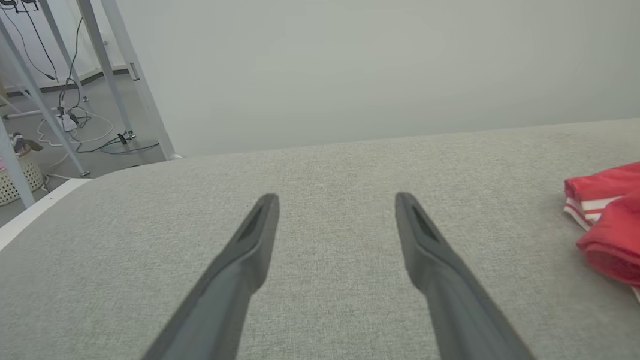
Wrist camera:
Query: How far does the spot at (470, 32) sit from the spot at (96, 87), in inches?
Result: 123.3 in
Query: Is the spot at (470, 32) more distant from the camera than 50 in?
Result: no
Query: Work out whether the spot at (281, 340) or the spot at (83, 221) is the more distant one.
Result: The spot at (83, 221), I'd say.
